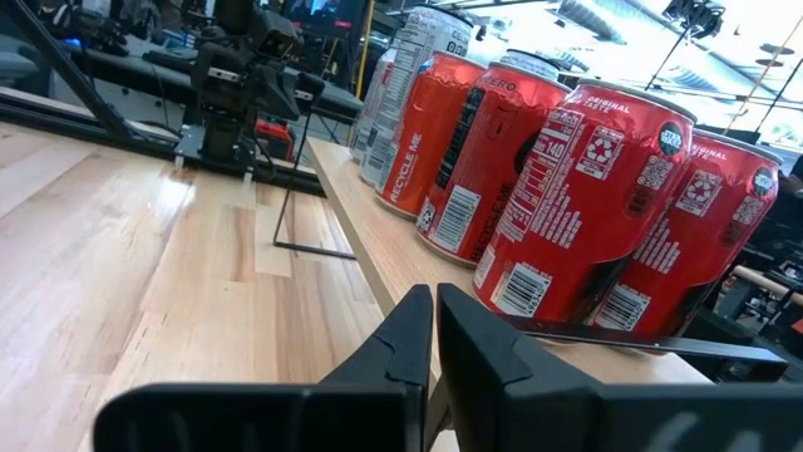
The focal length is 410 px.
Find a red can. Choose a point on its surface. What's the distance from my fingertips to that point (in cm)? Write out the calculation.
Where the fingertips would meet: at (439, 298), depth ≈ 10.9 cm
Red can: at (609, 156), depth ≈ 17.3 cm
Forward = object depth - fingertip depth = 17.3 - 10.9 = 6.4 cm
Right of the fingertips ≈ 7.8 cm
Down from the fingertips ≈ -4.9 cm
Straight-line distance = sqrt(forward^2 + right^2 + down^2) = sqrt(6.4^2 + 7.8^2 + (-4.9)^2) = 11.2 cm
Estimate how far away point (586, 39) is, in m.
3.521
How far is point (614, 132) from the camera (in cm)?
17.2
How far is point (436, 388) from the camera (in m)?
0.152
